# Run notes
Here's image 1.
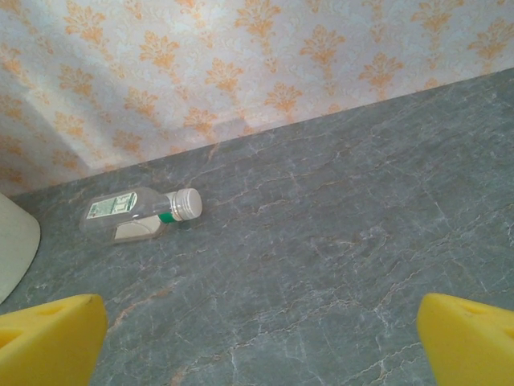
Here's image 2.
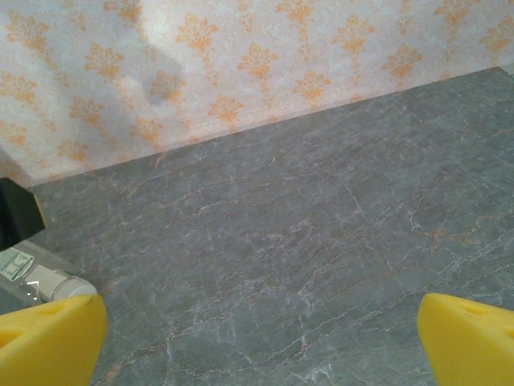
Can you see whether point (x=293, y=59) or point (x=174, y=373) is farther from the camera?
point (x=293, y=59)
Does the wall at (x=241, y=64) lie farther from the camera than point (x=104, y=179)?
No.
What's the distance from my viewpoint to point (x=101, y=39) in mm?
427
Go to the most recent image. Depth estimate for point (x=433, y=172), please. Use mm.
377
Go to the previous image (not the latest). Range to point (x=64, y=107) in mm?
499
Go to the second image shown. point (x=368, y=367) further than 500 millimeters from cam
No.
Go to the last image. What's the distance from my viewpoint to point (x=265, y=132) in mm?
509
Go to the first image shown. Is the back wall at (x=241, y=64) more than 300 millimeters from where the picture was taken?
Yes.
